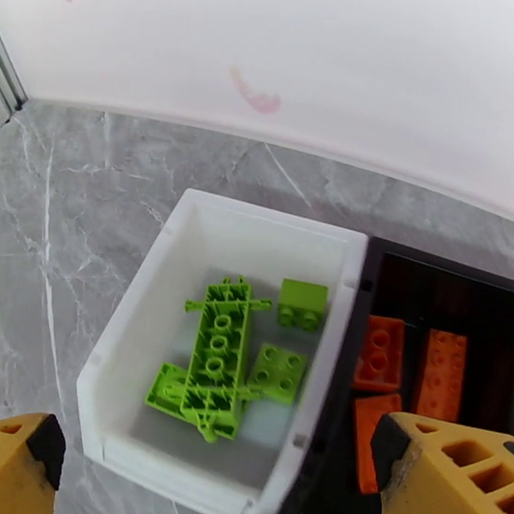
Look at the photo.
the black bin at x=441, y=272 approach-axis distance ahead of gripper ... 11 centimetres
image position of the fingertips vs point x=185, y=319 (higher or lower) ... Lower
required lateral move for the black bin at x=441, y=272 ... Right
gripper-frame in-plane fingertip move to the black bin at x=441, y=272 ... Right: 13 centimetres / down: 2 centimetres
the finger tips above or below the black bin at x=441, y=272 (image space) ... Below
